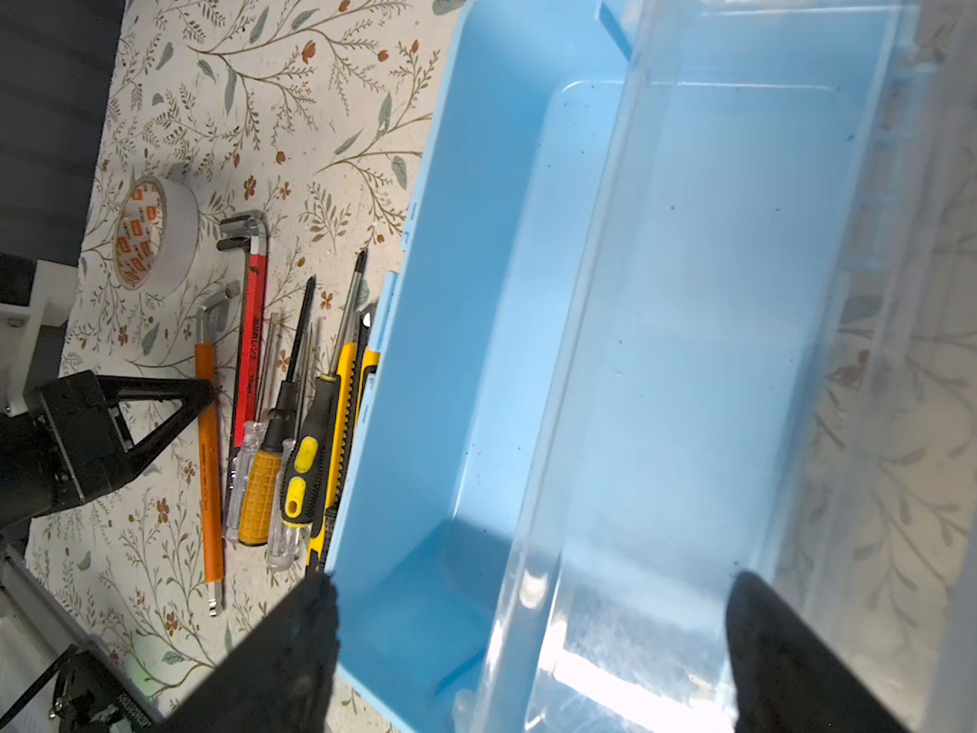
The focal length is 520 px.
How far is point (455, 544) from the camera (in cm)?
26.2
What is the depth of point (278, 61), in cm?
39.6
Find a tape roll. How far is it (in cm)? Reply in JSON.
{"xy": [156, 237], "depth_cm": 44.3}
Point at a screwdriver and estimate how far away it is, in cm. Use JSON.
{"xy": [259, 500], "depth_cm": 32.6}
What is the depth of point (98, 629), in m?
0.443
